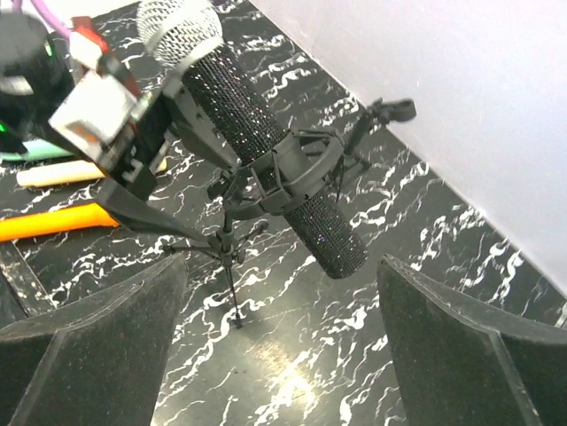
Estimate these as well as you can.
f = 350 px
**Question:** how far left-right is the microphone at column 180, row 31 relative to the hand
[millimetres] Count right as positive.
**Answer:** -69

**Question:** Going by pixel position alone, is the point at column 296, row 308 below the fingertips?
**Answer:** yes

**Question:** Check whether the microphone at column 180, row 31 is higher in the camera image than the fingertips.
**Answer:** yes

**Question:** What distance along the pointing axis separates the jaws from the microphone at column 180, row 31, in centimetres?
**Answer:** 16.5

